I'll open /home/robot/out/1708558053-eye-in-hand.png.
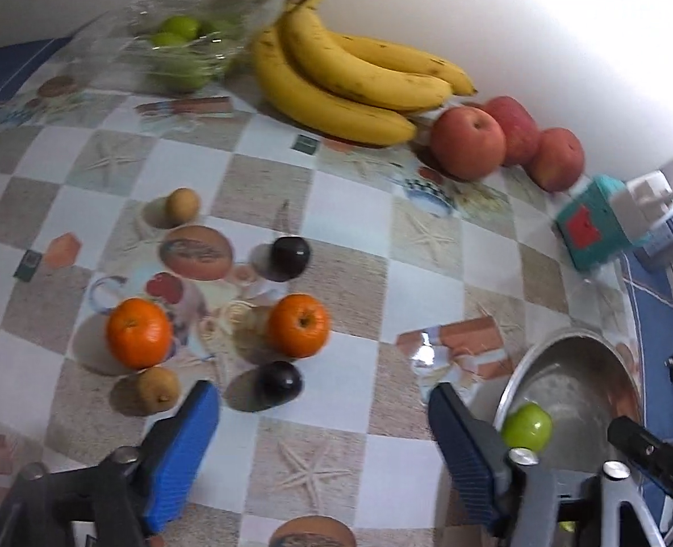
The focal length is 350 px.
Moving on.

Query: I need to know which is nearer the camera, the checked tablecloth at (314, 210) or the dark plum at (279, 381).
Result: Going with the dark plum.
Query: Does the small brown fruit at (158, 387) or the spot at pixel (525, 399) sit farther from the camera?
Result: I think the spot at pixel (525, 399).
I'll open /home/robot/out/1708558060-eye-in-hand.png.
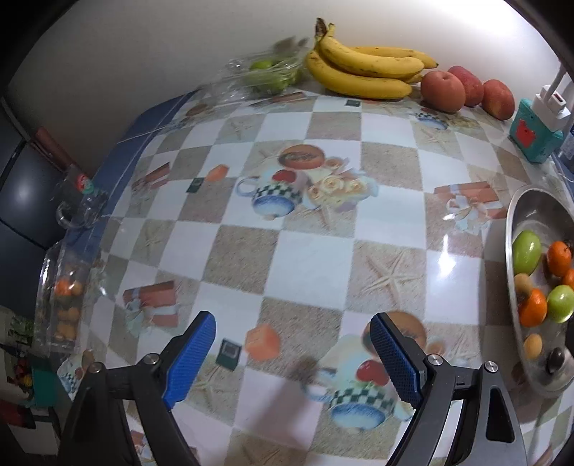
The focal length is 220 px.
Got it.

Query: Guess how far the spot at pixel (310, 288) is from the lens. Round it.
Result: The depth is 18cm.
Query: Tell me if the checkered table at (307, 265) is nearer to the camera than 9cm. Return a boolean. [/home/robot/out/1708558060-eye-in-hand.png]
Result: false
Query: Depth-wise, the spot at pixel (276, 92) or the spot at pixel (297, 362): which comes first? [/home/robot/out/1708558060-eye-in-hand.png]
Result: Going with the spot at pixel (297, 362).
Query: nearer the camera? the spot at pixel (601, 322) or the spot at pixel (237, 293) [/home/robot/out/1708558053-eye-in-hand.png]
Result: Pretty sure it's the spot at pixel (237, 293).
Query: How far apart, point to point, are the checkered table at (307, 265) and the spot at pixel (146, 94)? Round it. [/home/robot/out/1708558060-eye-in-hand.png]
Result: It comes to 70cm.
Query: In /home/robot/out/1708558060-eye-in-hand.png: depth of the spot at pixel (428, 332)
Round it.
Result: About 14cm from the camera.
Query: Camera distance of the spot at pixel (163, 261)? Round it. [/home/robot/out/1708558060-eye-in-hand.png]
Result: About 22cm.
